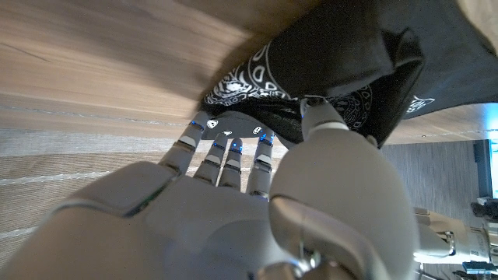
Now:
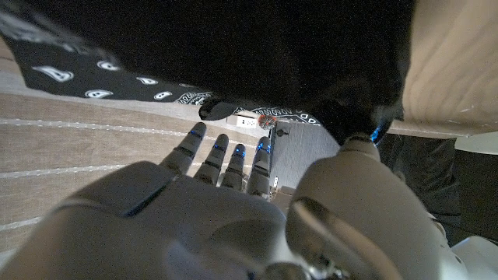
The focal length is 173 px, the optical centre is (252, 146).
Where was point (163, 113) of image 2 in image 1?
[250, 153]
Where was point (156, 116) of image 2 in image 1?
[245, 156]
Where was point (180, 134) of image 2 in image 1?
hidden
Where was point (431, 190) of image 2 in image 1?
out of view
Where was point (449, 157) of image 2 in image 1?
out of view
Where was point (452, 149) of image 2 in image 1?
out of view
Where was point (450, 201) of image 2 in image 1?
out of view
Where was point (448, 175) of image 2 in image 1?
out of view
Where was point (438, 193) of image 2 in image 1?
out of view
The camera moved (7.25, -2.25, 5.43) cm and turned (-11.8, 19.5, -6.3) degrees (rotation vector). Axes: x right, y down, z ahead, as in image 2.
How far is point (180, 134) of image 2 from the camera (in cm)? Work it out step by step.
Same point in image 1: hidden, so can't triangulate
Depth ≈ 65.7 cm
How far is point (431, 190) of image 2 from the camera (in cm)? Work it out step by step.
Same point in image 1: out of view, so can't triangulate
Depth ≈ 83.9 cm
